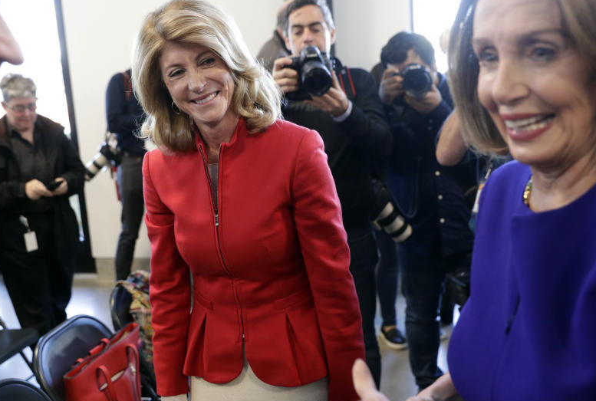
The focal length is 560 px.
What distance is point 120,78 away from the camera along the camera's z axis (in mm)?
3964

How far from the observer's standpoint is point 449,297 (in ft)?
11.7

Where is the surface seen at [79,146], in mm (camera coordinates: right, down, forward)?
(-1962, -489, 4995)

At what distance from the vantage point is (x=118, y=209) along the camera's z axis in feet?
16.4

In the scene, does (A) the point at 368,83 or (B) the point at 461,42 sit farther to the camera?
(A) the point at 368,83

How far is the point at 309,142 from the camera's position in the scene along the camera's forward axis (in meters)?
1.37

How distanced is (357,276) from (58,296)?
2013 millimetres

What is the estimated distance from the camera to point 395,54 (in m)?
2.44

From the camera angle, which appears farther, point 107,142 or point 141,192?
point 141,192

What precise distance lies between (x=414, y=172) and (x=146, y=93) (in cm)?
125

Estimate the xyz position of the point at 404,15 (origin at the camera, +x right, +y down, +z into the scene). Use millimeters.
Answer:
(806, -1401, 4377)

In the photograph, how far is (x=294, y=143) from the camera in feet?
4.44

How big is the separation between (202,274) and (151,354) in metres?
1.01

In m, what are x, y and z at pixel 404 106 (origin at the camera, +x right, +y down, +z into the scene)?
(0.45, -0.40, 2.43)

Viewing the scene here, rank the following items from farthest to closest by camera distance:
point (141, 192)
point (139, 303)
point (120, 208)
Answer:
1. point (120, 208)
2. point (141, 192)
3. point (139, 303)

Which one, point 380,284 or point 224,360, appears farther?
point 380,284

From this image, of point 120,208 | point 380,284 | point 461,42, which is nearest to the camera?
point 461,42

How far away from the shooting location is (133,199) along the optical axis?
4.24 m

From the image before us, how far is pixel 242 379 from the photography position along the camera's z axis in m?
1.37

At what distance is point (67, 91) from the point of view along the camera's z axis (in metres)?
4.99

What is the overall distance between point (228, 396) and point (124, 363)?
73 centimetres

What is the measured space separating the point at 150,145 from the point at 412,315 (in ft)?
9.40

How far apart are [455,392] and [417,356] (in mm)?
1474
